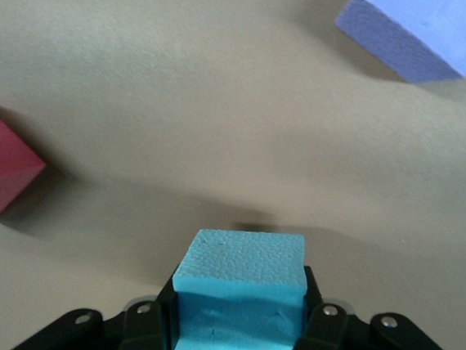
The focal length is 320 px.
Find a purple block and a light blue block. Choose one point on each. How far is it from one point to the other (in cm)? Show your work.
Purple block: pixel (431, 24), depth ~ 12.7 cm
Light blue block: pixel (240, 281), depth ~ 12.3 cm
Offset across the image ~ 12.7 cm
Depth offset = 12.7 - 12.3 = 0.4 cm
Distance = sqrt(offset across the image**2 + depth offset**2) = sqrt(12.7**2 + 0.4**2) = 12.7 cm
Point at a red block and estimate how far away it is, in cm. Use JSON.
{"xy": [20, 165], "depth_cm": 19.1}
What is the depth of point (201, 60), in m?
0.192
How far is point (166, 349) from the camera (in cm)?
12.0
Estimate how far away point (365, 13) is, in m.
0.139
